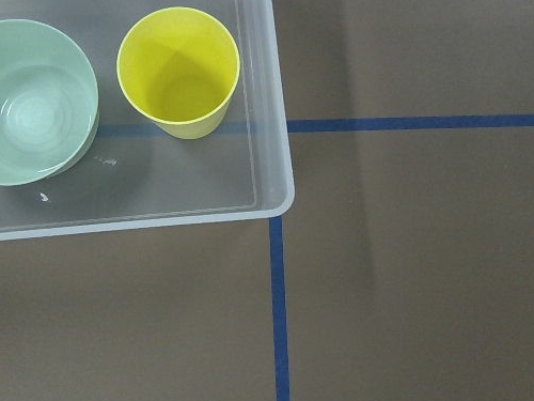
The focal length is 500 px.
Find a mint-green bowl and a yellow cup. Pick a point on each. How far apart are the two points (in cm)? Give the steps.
Mint-green bowl: at (11, 103), depth ≈ 39.2 cm
Yellow cup: at (177, 58), depth ≈ 37.1 cm
Gap across the image ≈ 13.7 cm
Depth gap = 39.2 - 37.1 = 2.1 cm
Distance = √(gap across the image² + depth gap²) = √(13.7² + 2.1²) = 13.9 cm
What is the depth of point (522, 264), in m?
0.379
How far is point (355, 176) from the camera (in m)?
0.388
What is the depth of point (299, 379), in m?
0.366
